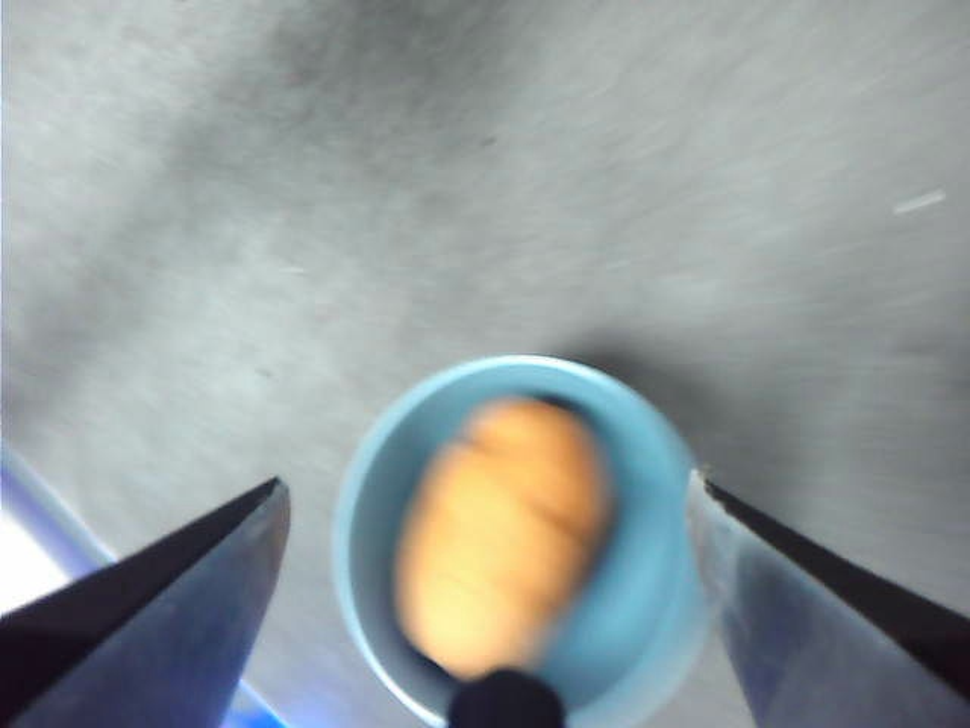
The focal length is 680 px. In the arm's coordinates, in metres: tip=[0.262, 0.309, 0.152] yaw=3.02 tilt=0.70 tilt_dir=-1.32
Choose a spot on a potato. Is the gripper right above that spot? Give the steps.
Potato: at (500, 531)
Going straight down, the gripper lands at: (575, 517)
Offset right in the picture ≈ -0.023 m
Offset up in the picture ≈ -0.005 m
Picture right, in the arm's axes = (cos(yaw), sin(yaw)) = (cos(3.02), sin(3.02)) = (-0.993, 0.121)
Picture up, in the arm's axes = (-sin(yaw), cos(yaw)) = (-0.121, -0.993)
Move = offset right × picture right + offset up × picture up = -0.023 × (-0.993, 0.121) + (-0.005) × (-0.121, -0.993) = (0.023, 0.002) m
Target = tip + move = (0.262, 0.309) + (0.023, 0.002) = (0.285, 0.311) m
Length of the move = √(0.023² + 0.002²) = 0.023 m
Lined up (within 0.02 m)? 0.023 ≥ 0.02, so no
